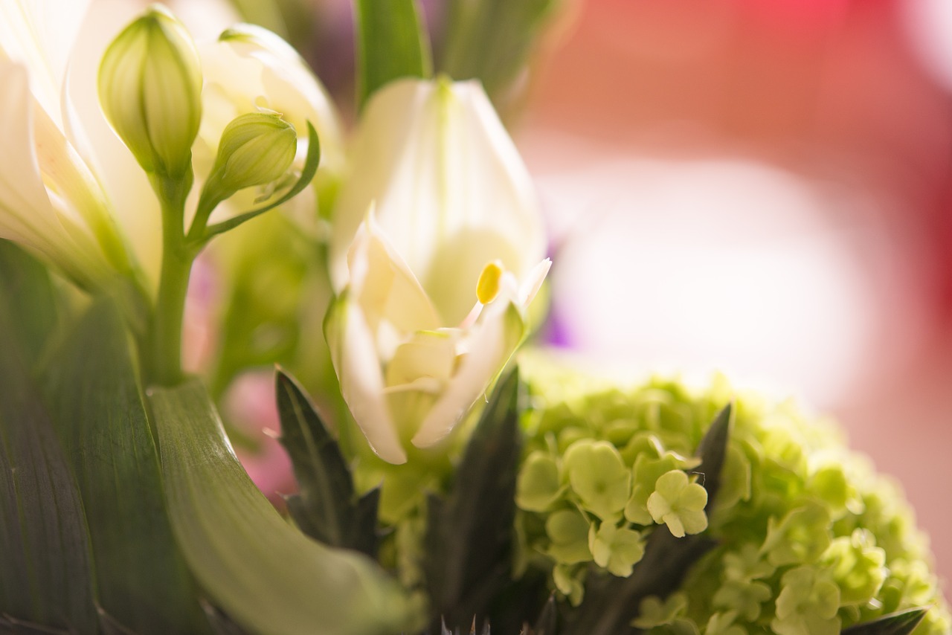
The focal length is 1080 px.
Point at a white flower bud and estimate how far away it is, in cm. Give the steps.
Pixel: (155, 91)
Opposite edges: (146, 12), (162, 173)
Apparent span = √((162 - 146)² + (173 - 12)²) = 162 px
Actual span ≈ 2.4 cm
Distance = focal length · actual span / apparent span = 1080 · 2.4 / 162 = 16.0 cm
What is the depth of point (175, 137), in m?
0.159
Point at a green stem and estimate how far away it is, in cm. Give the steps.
Pixel: (170, 284)
Opposite edges: (165, 384), (176, 179)
Apparent span = √((176 - 165)² + (384 - 179)²) = 205 px
Actual span ≈ 3.2 cm
Distance = focal length · actual span / apparent span = 1080 · 3.2 / 205 = 16.9 cm
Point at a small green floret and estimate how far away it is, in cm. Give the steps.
Pixel: (598, 477)
Opposite edges: (579, 441), (619, 515)
Apparent span = √((619 - 579)² + (515 - 441)²) = 84 px
Actual span ≈ 1.3 cm
Distance = focal length · actual span / apparent span = 1080 · 1.3 / 84 = 16.7 cm
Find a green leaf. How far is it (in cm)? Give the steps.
Pixel: (323, 477)
Opposite edges: (277, 372), (369, 555)
Apparent span = √((369 - 277)² + (555 - 372)²) = 205 px
Actual span ≈ 3.3 cm
Distance = focal length · actual span / apparent span = 1080 · 3.3 / 205 = 17.4 cm
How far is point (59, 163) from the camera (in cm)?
16.2
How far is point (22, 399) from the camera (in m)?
0.156
